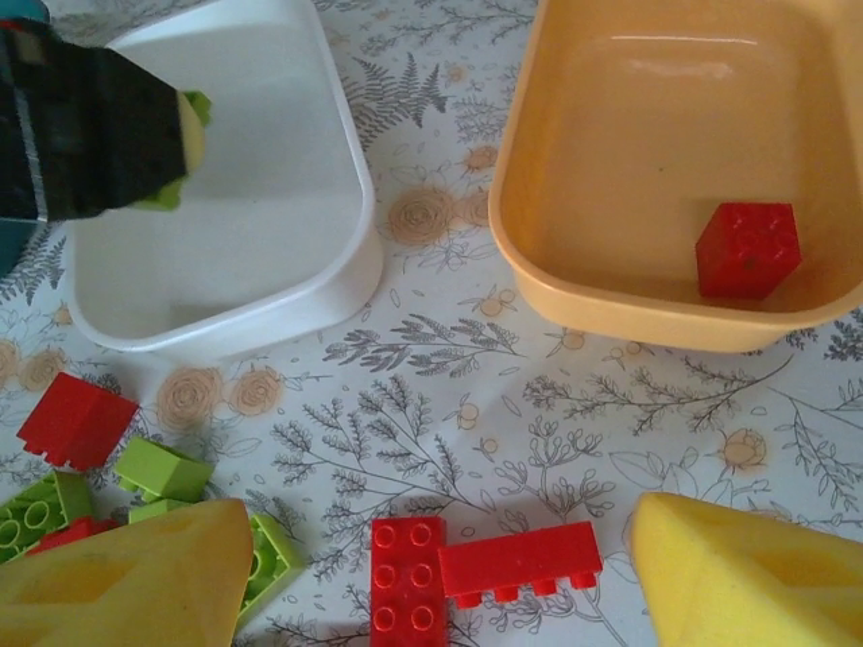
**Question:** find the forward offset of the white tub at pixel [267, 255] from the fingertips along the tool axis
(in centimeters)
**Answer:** About 25cm.

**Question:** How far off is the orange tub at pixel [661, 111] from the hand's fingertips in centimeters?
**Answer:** approx 32cm

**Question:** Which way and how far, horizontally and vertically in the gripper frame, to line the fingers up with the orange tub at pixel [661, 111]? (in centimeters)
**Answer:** Shift 14cm right and 5cm up.

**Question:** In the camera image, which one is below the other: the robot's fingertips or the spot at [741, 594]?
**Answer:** The spot at [741, 594] appears below the robot's fingertips in the camera image.

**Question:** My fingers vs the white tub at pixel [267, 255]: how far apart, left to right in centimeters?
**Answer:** Best guess: 10cm left.

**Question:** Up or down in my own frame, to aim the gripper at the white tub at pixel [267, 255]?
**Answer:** Go down.

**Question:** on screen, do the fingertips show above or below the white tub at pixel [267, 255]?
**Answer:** The fingertips appear below the white tub at pixel [267, 255] in the photo.

